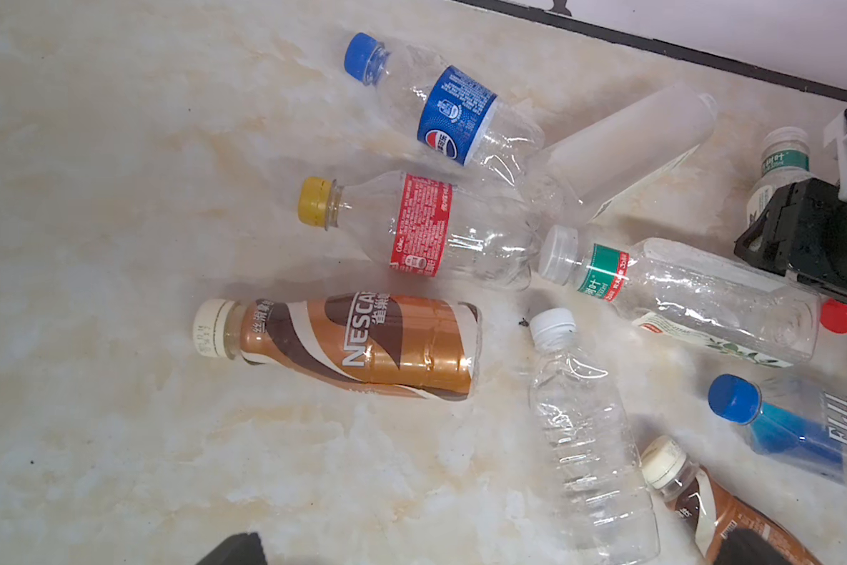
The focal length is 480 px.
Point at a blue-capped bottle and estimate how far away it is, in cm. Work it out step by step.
Pixel: (429, 99)
Edges: (347, 47), (529, 159)
Apparent size = sqrt((529 - 347)**2 + (159 - 47)**2) = 214 px
Real size ~ 15.3 cm
Distance = focal length * real size / apparent size = 480 * 15.3 / 214 = 34.3 cm
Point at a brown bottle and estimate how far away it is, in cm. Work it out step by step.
Pixel: (372, 342)
Edges: (193, 322), (478, 354)
Apparent size = sqrt((478 - 193)**2 + (354 - 322)**2) = 287 px
Real size ~ 16.3 cm
Distance = focal length * real size / apparent size = 480 * 16.3 / 287 = 27.3 cm
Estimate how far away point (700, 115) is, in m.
0.414
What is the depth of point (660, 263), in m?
0.334
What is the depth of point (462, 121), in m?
0.342
